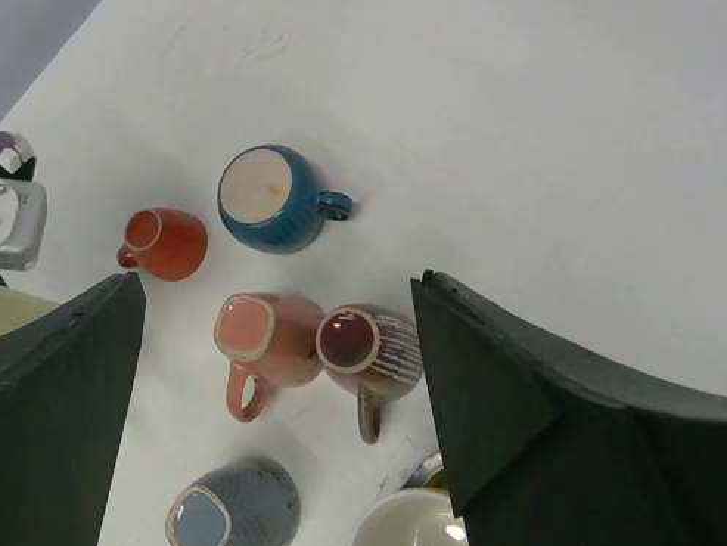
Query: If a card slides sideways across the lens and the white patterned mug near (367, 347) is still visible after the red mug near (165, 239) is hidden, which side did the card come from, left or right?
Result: left
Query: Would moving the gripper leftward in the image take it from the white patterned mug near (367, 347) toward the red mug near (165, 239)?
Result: yes
